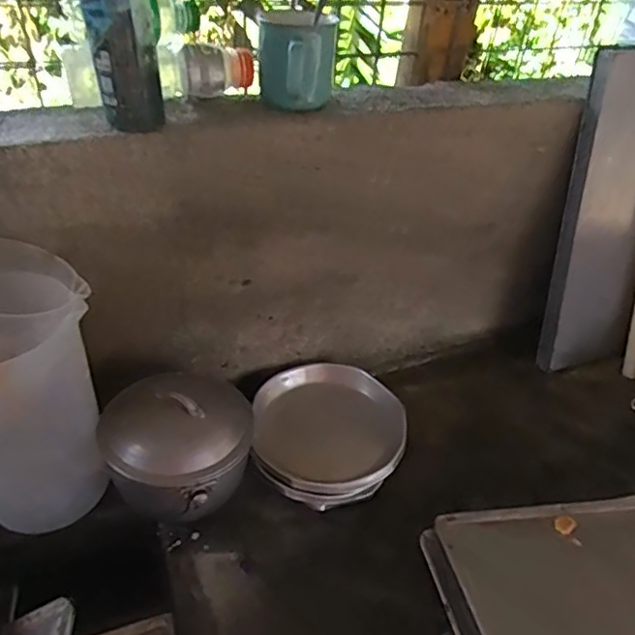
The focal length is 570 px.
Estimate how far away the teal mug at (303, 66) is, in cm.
62.2
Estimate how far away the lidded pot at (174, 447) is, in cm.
66.3
